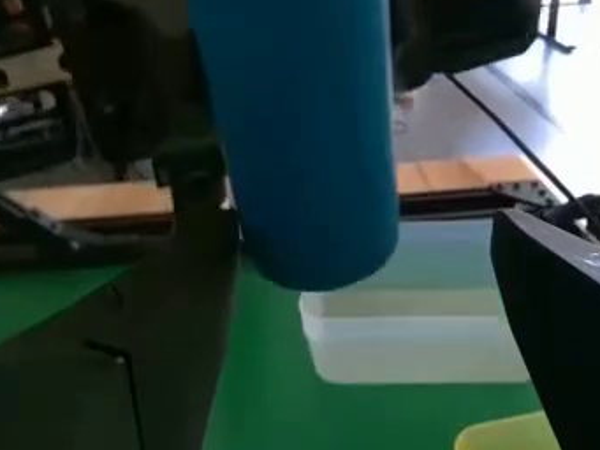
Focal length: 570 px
Which half, bottom or top, does the yellow bin at pixel 514,440 occupy after the frame is given a three-quarter turn anticlockwise? bottom
Is the yellow bin at pixel 514,440 closest to the right or left edge of the photo? right
